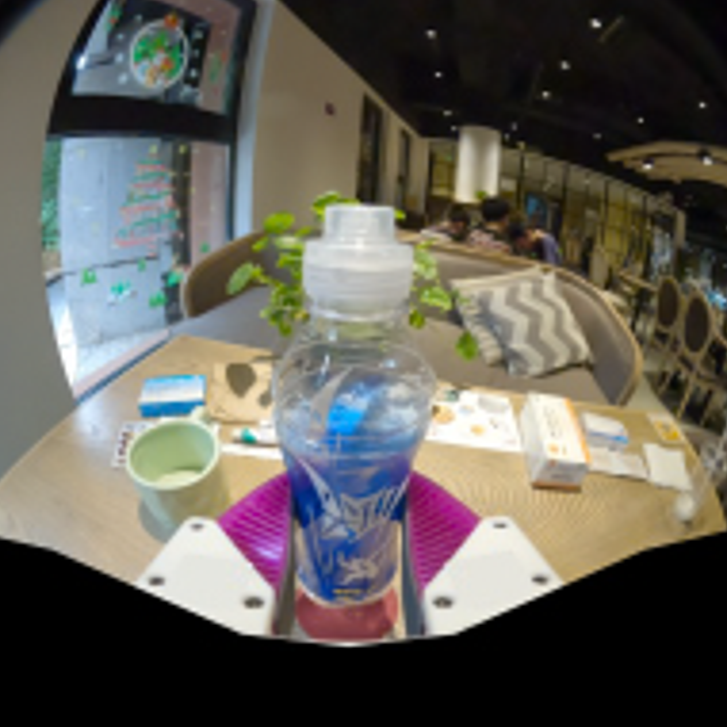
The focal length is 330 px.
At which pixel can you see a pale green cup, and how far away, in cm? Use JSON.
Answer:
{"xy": [174, 464], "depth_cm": 32.3}

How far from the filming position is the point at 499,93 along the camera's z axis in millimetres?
3260

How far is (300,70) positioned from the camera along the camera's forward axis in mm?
1585

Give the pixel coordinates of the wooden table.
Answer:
(74,491)

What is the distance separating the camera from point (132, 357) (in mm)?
1202

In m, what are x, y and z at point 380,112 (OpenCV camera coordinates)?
(0.267, -3.317, 3.525)

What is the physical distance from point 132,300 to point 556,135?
6.59 meters

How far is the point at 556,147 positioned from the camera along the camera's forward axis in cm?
428.0

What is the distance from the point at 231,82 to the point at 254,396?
5.920 feet

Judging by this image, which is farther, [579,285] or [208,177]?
[208,177]

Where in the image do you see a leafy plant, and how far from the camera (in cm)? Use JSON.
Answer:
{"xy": [285, 292], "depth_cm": 45.8}

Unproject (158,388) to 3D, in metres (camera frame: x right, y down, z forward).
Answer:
(-0.311, 0.042, 0.441)

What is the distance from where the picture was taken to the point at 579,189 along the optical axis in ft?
15.44

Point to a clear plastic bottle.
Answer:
(353,434)

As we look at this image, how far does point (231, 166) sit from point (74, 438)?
172.4 centimetres

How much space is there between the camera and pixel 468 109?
3882 millimetres

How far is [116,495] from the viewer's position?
0.928 feet

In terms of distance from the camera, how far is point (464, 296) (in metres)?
1.27

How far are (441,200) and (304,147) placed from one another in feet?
13.64

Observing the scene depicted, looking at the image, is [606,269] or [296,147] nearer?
[296,147]

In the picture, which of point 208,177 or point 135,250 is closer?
point 135,250
